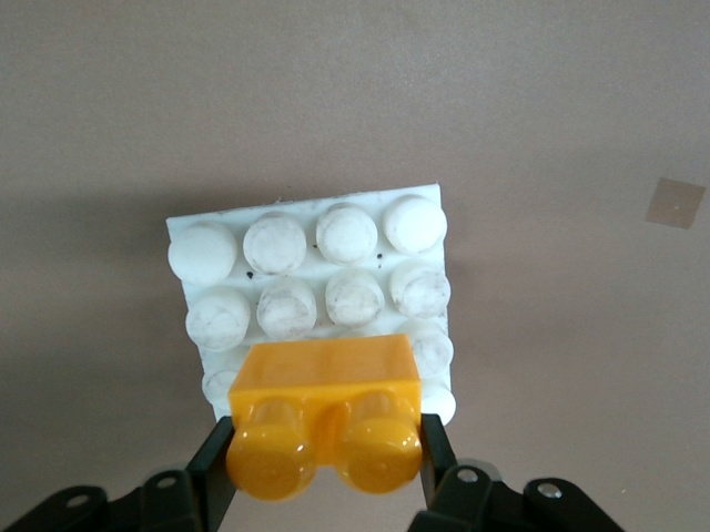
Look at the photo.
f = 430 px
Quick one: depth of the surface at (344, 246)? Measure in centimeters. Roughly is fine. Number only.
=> 18
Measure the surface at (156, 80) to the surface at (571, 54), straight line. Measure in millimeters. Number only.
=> 184
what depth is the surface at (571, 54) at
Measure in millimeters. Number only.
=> 195
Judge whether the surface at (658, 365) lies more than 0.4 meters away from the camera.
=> No.
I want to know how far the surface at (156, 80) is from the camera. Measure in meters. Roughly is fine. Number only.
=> 0.18
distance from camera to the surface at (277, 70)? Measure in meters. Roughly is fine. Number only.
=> 0.18
